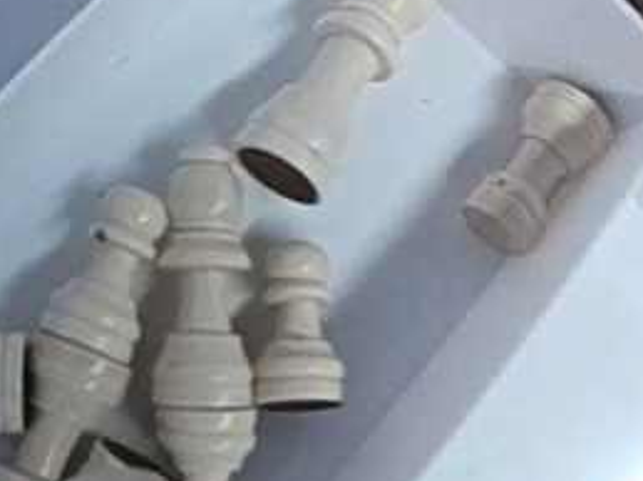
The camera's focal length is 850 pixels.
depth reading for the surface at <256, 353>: 5.6 inches
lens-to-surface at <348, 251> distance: 6.1 inches
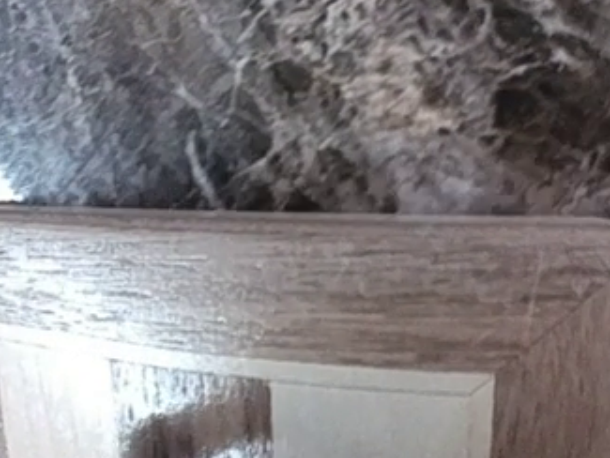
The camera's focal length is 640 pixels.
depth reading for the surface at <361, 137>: 4.5 inches
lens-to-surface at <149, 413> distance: 4.1 inches
